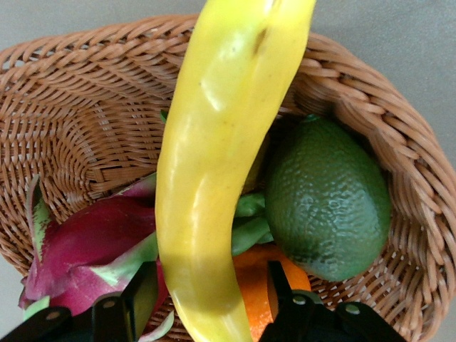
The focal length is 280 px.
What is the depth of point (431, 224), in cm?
11.7
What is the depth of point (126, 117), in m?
0.222
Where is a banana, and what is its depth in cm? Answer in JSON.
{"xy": [221, 164], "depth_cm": 10.4}
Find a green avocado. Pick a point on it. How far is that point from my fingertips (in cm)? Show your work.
Where the fingertips would meet: at (211, 272), depth ≈ 16.4 cm
Green avocado: at (328, 199), depth ≈ 12.5 cm
Ahead = object depth - fingertip depth = 12.5 - 16.4 = -3.9 cm
Right of the fingertips ≈ 5.5 cm
Down from the fingertips ≈ -4.7 cm
Distance = sqrt(ahead^2 + right^2 + down^2) = sqrt((-3.9)^2 + 5.5^2 + (-4.7)^2) = 8.2 cm
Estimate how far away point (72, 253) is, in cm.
16.9
